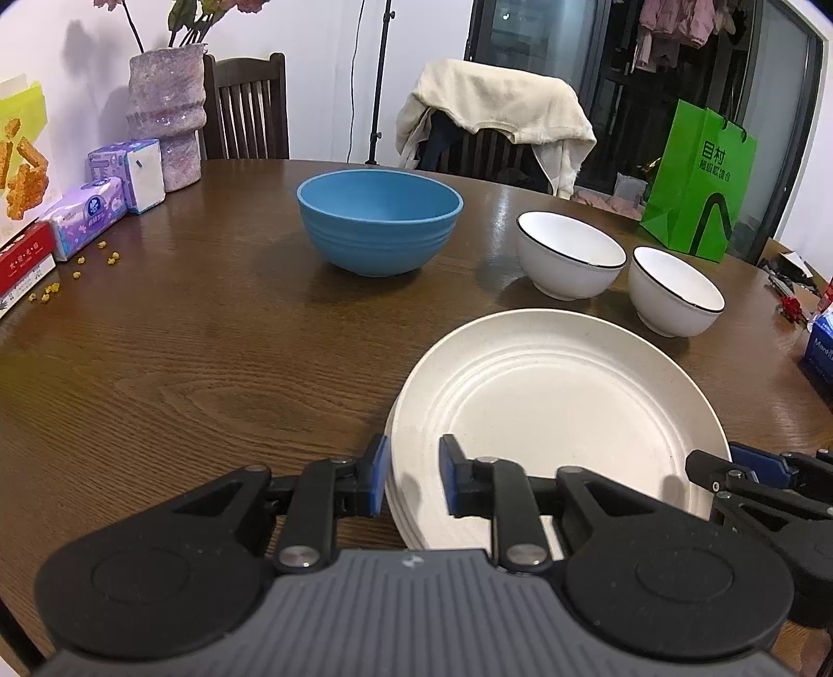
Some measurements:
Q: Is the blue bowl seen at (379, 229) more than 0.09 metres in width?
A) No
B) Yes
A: B
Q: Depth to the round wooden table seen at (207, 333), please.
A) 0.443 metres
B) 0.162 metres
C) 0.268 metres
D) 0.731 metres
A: C
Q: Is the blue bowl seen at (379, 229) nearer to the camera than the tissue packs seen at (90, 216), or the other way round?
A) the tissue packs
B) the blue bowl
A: B
